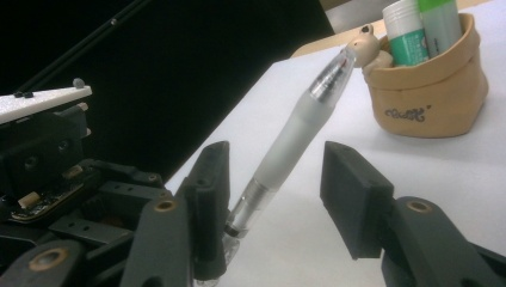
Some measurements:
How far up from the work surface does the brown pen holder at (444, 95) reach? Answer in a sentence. As it sits, the brown pen holder at (444, 95) is 3.0 inches tall.
